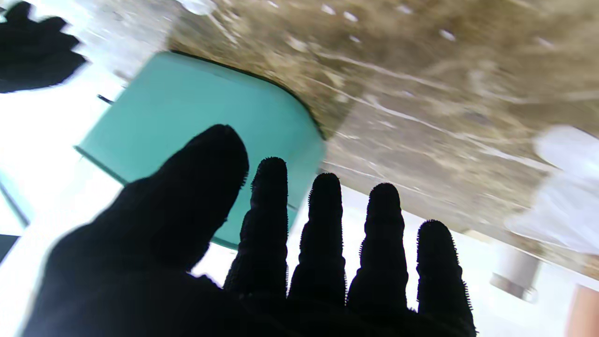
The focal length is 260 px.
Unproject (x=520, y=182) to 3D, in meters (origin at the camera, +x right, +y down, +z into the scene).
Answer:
(0.176, 0.008, 0.205)

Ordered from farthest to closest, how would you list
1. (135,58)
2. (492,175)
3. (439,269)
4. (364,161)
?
(135,58)
(364,161)
(492,175)
(439,269)

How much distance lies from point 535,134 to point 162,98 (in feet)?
1.032

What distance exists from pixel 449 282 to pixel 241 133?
0.186 metres

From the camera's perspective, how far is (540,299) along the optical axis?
0.385 meters

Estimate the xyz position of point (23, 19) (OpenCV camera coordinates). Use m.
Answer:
(-0.217, -0.118, 0.193)

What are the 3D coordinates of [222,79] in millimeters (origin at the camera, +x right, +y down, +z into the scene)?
(-79, -92, 253)

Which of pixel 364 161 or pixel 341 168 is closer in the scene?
pixel 364 161

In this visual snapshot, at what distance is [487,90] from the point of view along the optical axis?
13.8 cm

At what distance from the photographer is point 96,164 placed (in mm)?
252

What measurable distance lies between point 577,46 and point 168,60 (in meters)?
0.333

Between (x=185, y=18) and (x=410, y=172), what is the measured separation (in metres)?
0.278

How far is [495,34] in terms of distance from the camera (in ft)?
0.357

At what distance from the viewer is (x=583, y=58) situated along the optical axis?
9.9 centimetres

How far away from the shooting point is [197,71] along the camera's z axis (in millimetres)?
267

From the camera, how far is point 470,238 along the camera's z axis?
1.473 feet

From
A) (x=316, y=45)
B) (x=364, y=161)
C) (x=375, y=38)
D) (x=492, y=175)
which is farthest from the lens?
(x=364, y=161)

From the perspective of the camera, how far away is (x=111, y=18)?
0.290 m

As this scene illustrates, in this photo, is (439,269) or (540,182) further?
(540,182)

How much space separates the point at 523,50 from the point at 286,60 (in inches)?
5.90

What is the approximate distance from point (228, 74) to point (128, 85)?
0.134 meters

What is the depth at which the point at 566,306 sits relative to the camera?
37.1 centimetres
